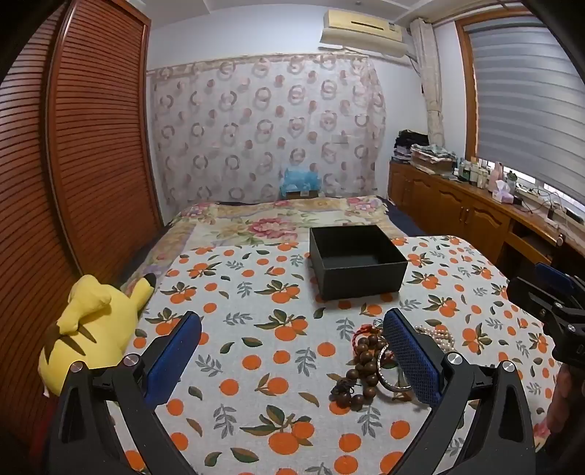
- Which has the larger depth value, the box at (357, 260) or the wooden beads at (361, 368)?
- the box
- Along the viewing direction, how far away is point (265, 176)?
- 213 cm
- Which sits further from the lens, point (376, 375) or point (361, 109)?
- point (361, 109)
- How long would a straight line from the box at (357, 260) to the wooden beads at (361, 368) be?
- 23 cm
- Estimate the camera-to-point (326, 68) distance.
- 164 cm
